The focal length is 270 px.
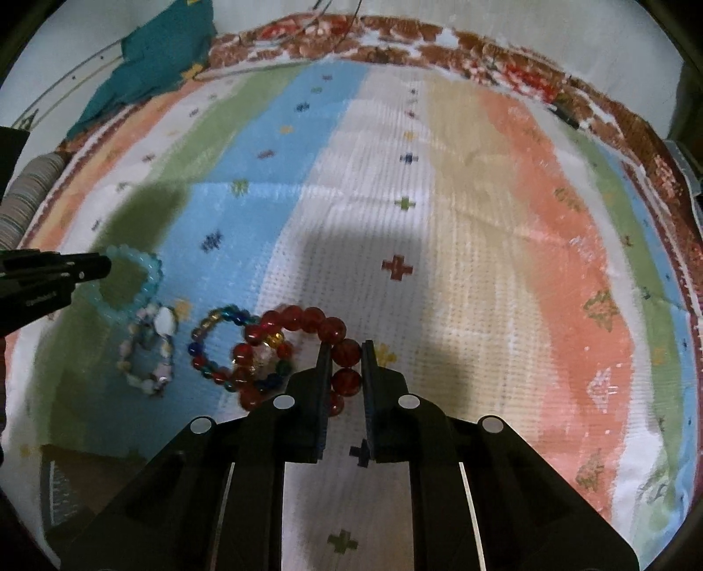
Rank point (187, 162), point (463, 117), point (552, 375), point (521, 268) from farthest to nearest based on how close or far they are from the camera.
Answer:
point (463, 117), point (187, 162), point (521, 268), point (552, 375)

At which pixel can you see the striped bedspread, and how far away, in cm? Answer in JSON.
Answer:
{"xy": [439, 219], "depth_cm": 19.3}

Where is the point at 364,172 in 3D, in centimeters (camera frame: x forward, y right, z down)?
(21.9, 1.2, -9.9)

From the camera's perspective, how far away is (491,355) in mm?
148

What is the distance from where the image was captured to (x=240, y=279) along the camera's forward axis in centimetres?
17.4

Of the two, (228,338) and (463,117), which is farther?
(463,117)

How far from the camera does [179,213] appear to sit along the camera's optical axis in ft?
0.68

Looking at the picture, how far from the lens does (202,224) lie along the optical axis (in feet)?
0.66

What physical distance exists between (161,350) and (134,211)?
0.17m

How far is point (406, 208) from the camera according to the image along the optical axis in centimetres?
19.8

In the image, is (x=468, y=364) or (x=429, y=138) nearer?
(x=468, y=364)

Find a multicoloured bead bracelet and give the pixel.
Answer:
(211, 346)

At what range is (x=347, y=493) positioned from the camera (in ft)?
0.37

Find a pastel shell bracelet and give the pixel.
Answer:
(149, 346)

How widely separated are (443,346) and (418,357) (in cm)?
1.7

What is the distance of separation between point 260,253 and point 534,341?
20.1 cm

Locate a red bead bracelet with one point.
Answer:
(303, 318)

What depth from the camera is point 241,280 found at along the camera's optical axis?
17.4cm

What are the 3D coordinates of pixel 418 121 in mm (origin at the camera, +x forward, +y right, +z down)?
(274, 82, -199)

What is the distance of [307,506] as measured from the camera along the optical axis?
0.11m
